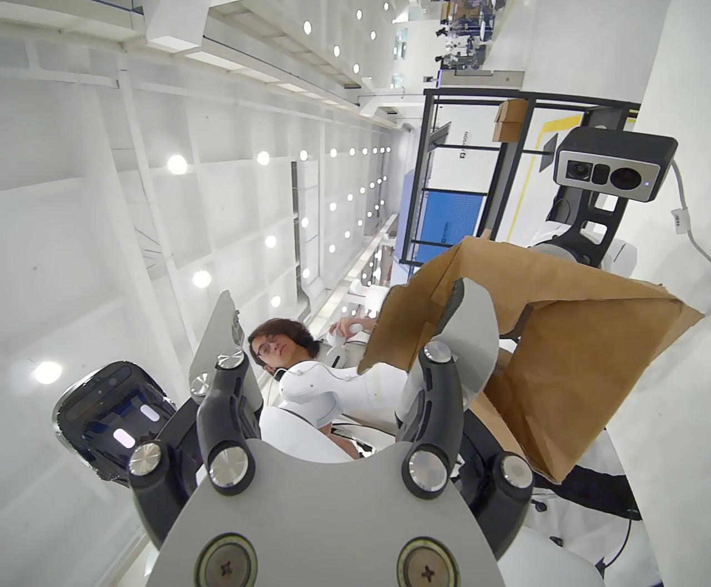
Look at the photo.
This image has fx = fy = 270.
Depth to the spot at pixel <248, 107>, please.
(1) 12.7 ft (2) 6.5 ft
1
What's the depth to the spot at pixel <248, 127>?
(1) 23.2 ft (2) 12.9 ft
2
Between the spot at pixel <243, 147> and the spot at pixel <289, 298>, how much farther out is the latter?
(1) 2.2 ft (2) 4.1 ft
2
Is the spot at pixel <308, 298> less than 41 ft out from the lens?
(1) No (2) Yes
2
